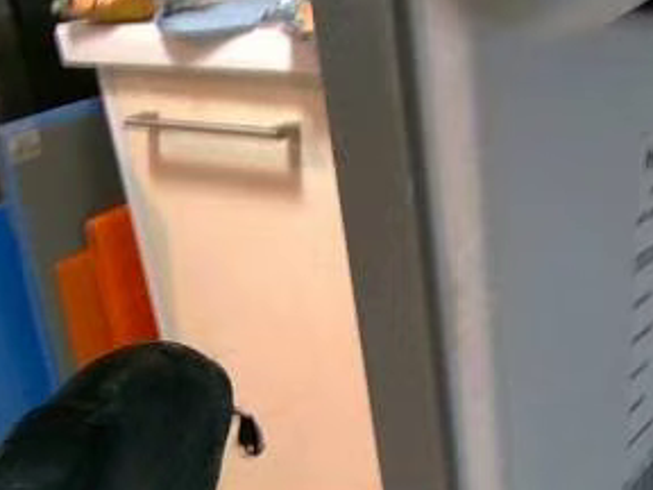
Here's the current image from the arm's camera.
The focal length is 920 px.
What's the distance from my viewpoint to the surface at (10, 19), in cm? 102.7 centimetres.
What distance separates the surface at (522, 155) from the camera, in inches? 7.0 inches.
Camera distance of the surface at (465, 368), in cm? 18.1 centimetres.
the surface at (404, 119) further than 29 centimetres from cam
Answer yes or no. No.
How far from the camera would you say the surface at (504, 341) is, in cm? 18.3 centimetres.
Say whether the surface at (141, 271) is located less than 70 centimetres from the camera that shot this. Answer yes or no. No.
